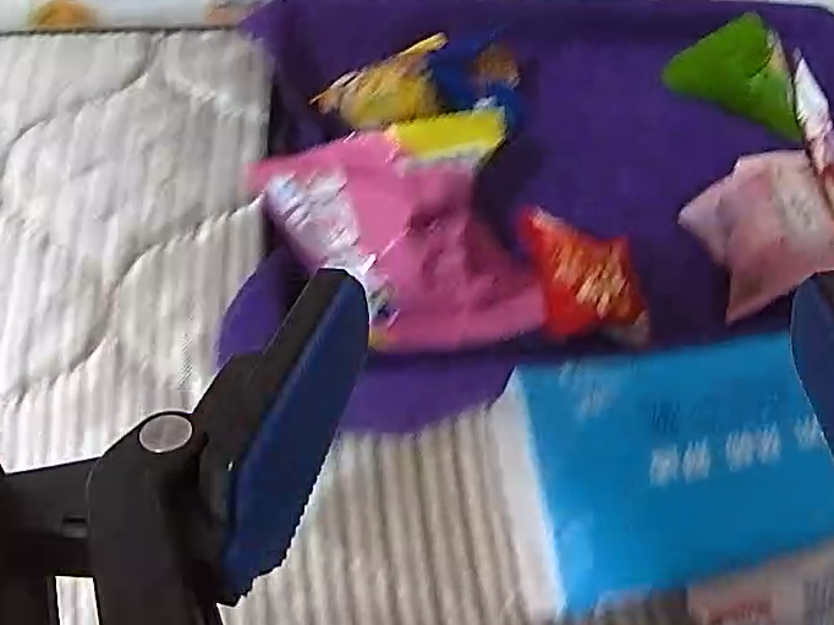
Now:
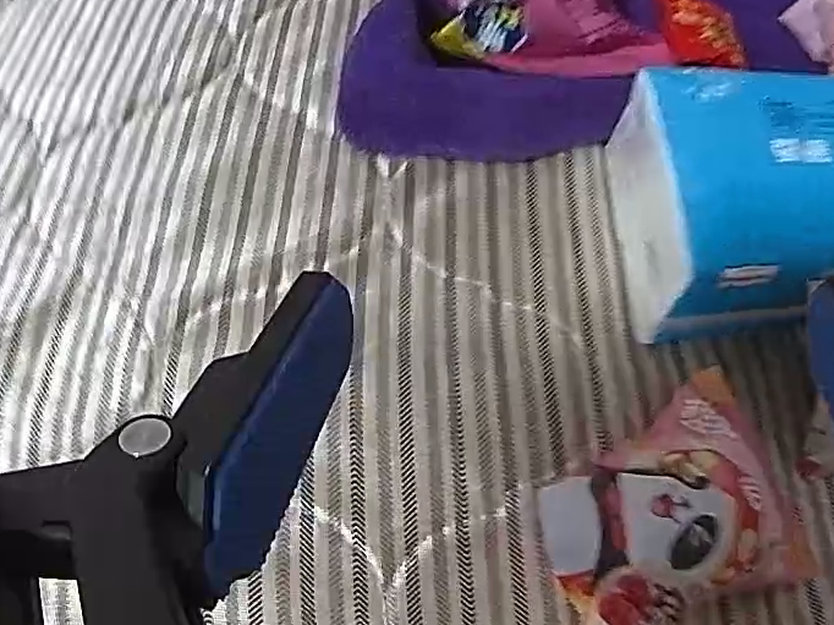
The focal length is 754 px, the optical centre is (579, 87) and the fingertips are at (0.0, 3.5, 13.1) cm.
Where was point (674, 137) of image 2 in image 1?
[547, 474]
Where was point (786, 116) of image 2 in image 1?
[667, 419]
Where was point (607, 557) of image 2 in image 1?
out of view
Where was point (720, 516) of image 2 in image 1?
out of view
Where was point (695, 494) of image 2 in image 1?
out of view
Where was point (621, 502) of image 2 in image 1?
out of view
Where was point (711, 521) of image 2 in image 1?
out of view
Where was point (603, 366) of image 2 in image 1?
out of view
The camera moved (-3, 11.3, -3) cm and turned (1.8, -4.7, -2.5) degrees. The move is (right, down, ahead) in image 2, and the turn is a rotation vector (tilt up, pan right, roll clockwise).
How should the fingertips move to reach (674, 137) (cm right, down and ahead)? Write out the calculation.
Match in image 1: (547, 474)
Lens distortion: too large to triangulate
Estimated depth ~ 25.2 cm
Right of the camera = (x - centre x) * depth / focal length = (674 - 579) * 25.2 / 754 = 3.2 cm
Down from the camera = (y - centre y) * depth / focal length = (137 - 87) * 25.2 / 754 = 1.7 cm
Offset = (right, down, depth) - fingertips = (3.2, 1.7, 25.2) - (0.0, 3.5, 13.1) = (3.2, -1.8, 12.1) cm
Would the fingertips close on that exact spot? no
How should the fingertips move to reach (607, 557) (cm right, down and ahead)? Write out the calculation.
Match in image 1: out of view, so can't triangulate
Estimated depth ~ 16.7 cm
Right of the camera ~ 0.7 cm
Down from the camera ~ 12.1 cm
Offset = (right, down, depth) - fingertips = (0.7, 12.1, 16.7) - (0.0, 3.5, 13.1) = (0.7, 8.6, 3.6) cm
Would the fingertips close on that exact spot? no
